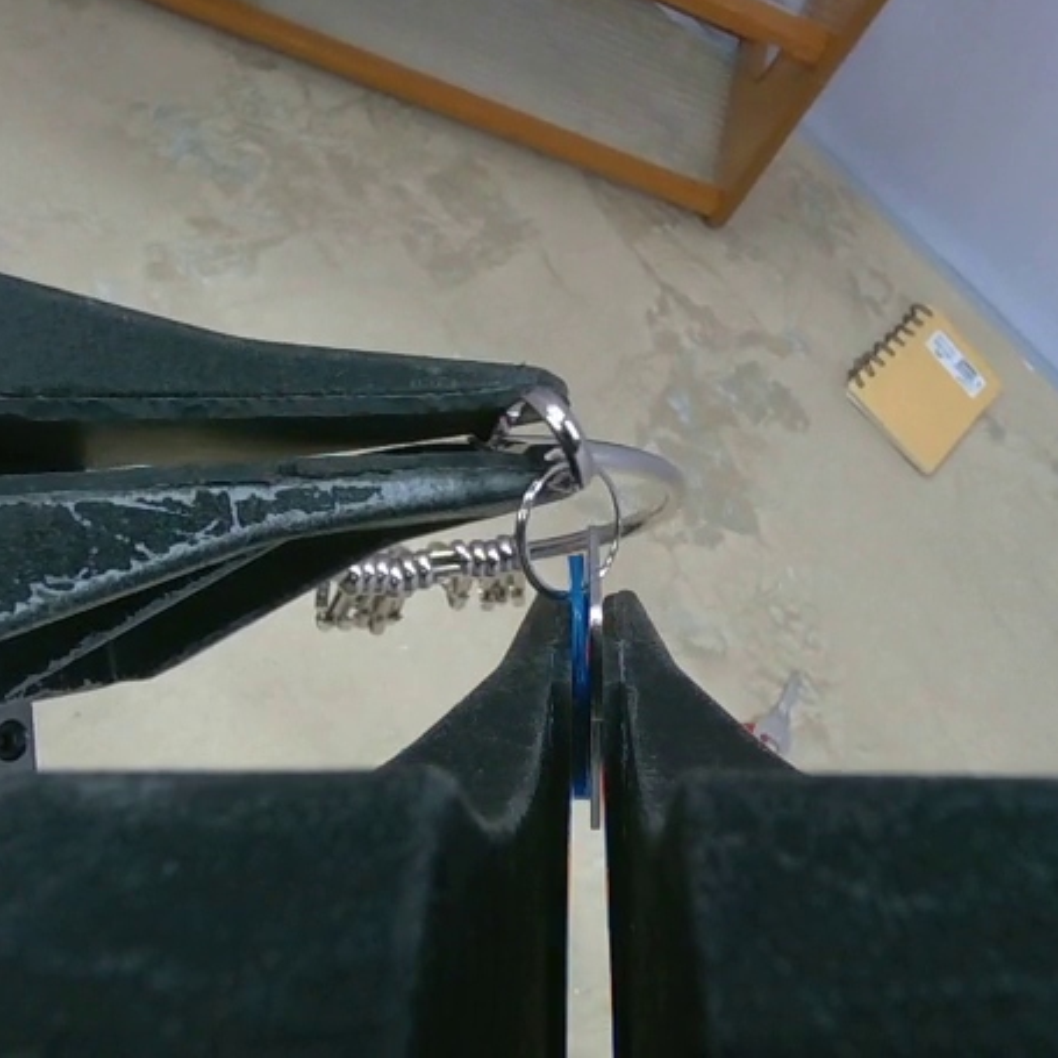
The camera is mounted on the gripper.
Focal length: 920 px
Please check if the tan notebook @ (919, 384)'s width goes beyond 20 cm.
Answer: no
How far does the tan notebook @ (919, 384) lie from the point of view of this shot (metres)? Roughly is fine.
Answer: around 0.62 m
